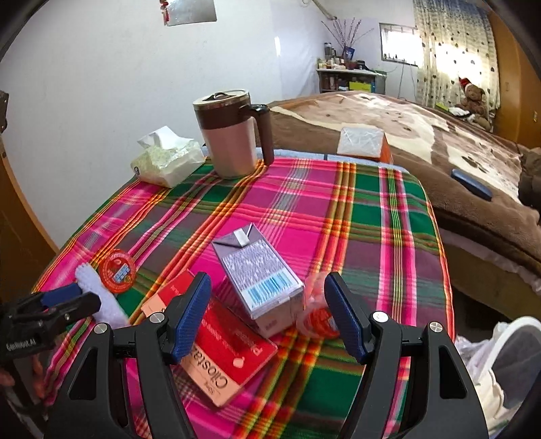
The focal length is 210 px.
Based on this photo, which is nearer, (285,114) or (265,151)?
(265,151)

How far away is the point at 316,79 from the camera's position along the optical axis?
1.898 meters

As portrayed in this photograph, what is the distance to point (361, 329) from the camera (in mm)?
68

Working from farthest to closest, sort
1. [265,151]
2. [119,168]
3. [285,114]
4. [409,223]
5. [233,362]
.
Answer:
[119,168] → [285,114] → [265,151] → [409,223] → [233,362]

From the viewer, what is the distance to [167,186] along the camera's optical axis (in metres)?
0.331

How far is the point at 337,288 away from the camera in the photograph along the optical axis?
3.83 inches

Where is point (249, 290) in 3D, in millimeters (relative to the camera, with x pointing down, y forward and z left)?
(39, 119, 9)

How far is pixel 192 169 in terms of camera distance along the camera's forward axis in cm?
36.1

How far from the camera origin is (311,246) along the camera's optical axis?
0.204 meters

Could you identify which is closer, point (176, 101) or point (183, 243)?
point (183, 243)

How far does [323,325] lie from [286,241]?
0.100 meters

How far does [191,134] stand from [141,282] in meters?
1.296

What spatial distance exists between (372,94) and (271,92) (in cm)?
86.1

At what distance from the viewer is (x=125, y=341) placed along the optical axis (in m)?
0.060

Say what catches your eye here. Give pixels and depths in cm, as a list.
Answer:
- tissue pack (167, 160): 31.6 cm
- red box (227, 358): 11.8 cm
- tabletop (372, 216): 22.3 cm

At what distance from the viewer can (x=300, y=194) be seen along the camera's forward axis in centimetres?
27.3

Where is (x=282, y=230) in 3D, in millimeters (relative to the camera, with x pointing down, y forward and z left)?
(6, 227, -19)

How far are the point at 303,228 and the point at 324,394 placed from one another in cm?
16.6
